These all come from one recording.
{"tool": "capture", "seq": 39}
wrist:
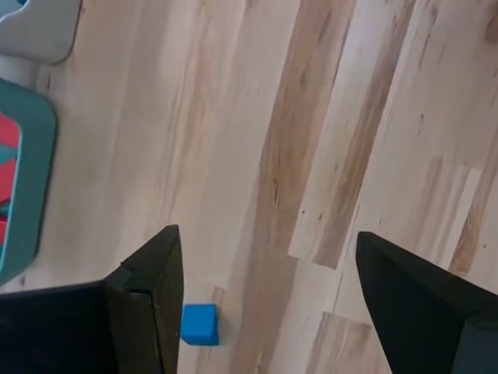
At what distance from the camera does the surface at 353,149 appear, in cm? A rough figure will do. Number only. 27
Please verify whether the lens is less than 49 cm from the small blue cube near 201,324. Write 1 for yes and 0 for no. 1
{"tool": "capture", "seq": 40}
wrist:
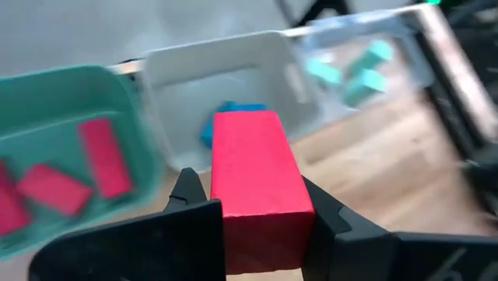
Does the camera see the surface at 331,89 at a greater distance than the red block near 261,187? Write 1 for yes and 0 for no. 1
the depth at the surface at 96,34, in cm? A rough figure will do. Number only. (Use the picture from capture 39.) 30
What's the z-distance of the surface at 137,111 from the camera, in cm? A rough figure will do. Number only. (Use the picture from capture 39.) 30
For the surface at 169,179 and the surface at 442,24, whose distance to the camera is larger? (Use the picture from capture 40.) surface at 442,24
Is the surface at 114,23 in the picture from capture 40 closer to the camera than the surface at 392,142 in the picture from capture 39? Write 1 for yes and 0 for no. 0
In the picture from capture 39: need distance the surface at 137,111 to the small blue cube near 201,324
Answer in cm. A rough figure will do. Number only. 20
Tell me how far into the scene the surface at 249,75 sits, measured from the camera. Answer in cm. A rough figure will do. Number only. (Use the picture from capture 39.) 28
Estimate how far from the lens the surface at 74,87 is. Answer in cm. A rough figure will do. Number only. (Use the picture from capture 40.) 26
